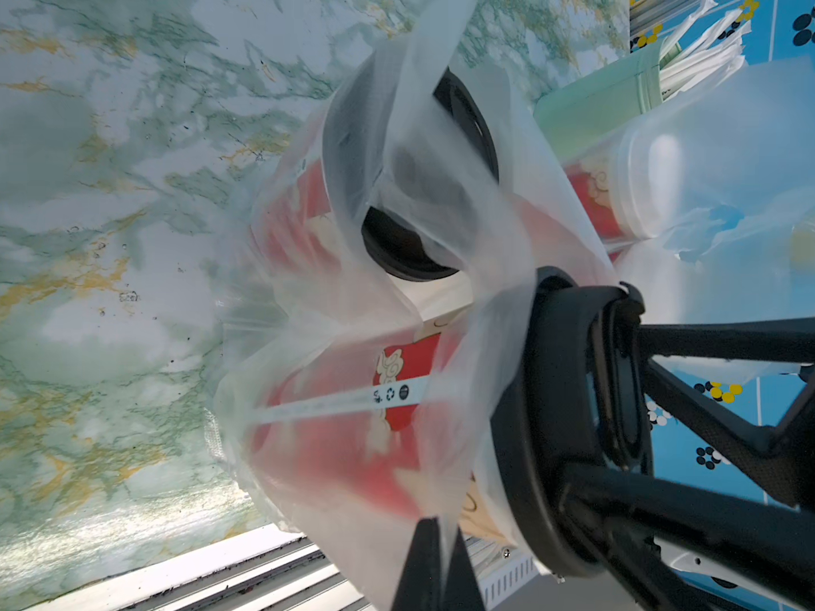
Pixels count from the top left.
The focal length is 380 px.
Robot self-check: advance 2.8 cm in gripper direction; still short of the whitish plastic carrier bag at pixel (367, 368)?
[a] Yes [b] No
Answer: a
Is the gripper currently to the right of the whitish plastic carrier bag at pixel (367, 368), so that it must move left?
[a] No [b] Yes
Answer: b
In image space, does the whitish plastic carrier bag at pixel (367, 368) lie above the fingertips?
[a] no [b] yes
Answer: b
